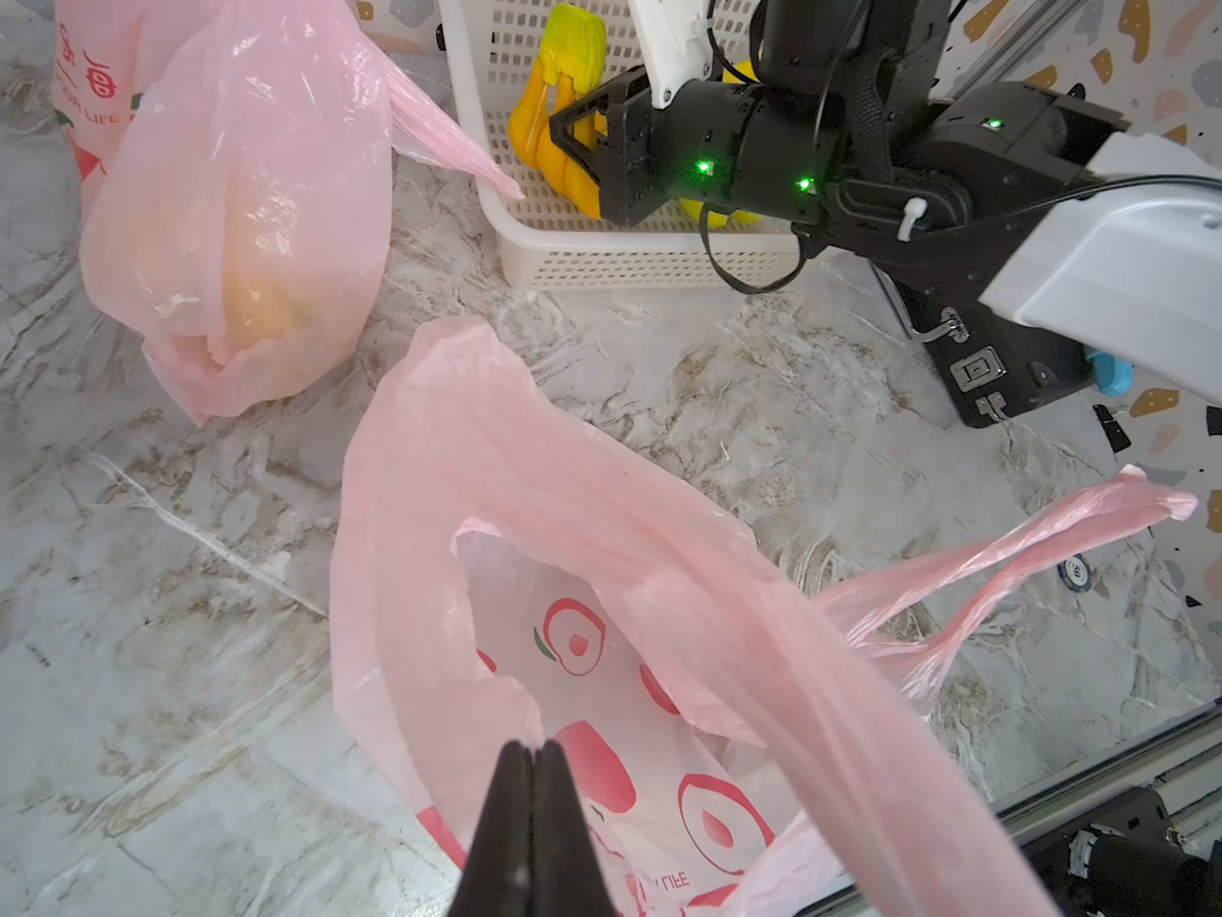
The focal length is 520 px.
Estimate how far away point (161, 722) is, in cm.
30.0
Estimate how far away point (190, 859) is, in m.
0.288
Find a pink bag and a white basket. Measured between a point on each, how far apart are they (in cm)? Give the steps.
Pink bag: pixel (235, 108), depth ≈ 22.3 cm
White basket: pixel (557, 246), depth ≈ 33.3 cm
Offset across the image ≈ 14.4 cm
Depth offset = 33.3 - 22.3 = 11.0 cm
Total distance = √(offset across the image² + depth offset²) = √(14.4² + 11.0²) = 18.1 cm
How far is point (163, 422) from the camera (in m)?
0.342
